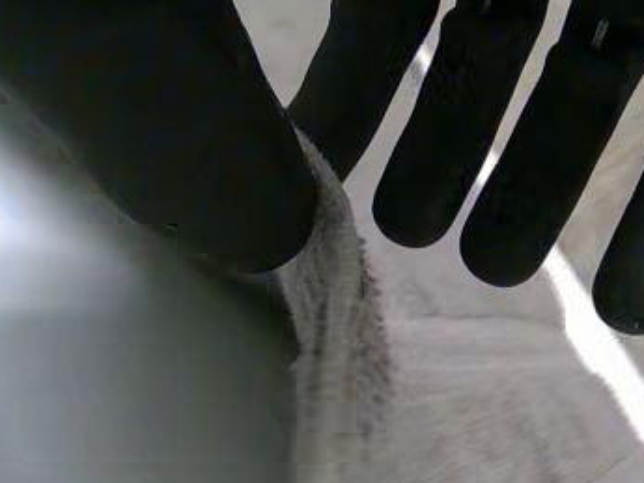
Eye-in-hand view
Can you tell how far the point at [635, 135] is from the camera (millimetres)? 601
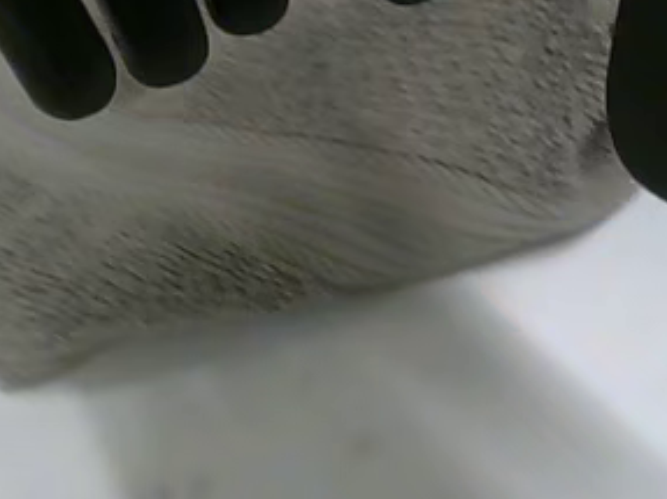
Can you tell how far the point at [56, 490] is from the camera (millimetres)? 231
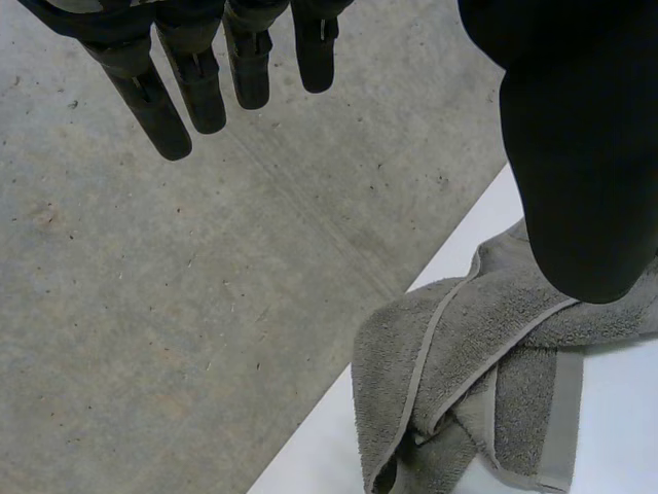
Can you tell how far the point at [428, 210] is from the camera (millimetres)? 665
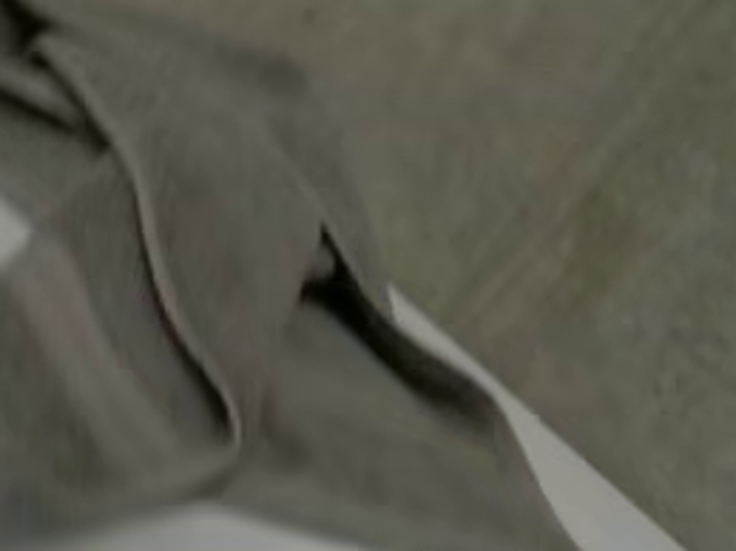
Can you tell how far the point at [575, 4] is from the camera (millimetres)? 675
